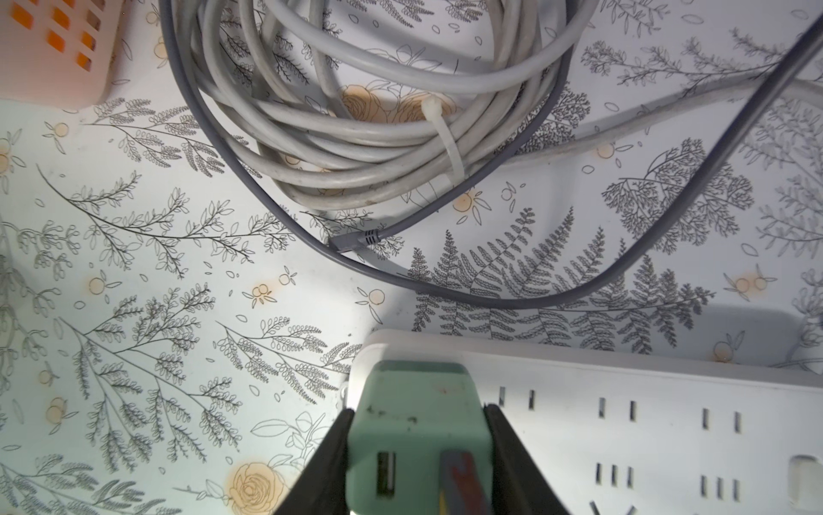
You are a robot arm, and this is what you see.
the loose grey connector seen at x=356, y=241 fingertip range - 4 inches
L/R of the white power strip seen at x=646, y=402 w.r.t. gripper - Right
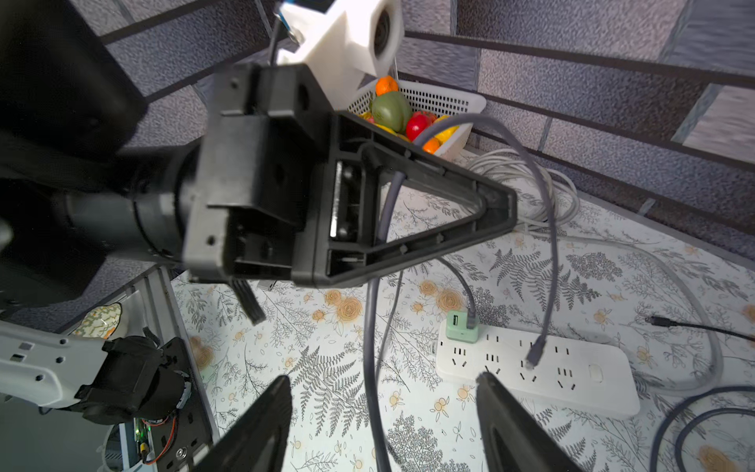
the green charger seen at x=461, y=326 fingertip range - 11 inches
L/R of the white power strip seen at x=592, y=392 w.r.t. gripper - Right
